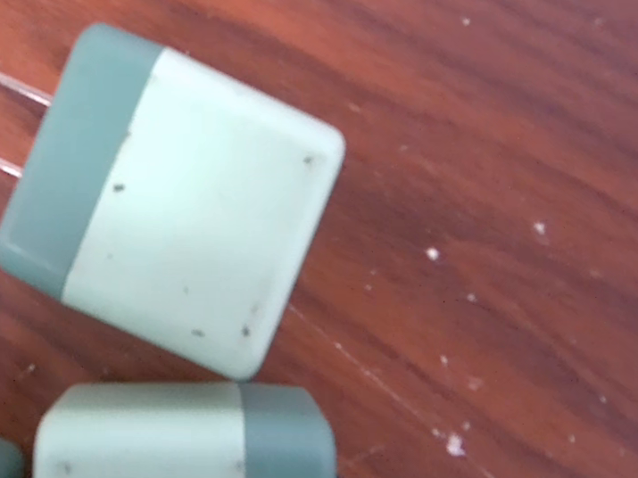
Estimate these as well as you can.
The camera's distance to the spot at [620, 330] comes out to 14.0 cm.
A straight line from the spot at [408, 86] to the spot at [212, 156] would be 5.2 cm long.
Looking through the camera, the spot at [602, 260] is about 14.1 cm away.
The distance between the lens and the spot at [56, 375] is 11.9 cm.
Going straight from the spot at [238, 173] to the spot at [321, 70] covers 4.0 cm.
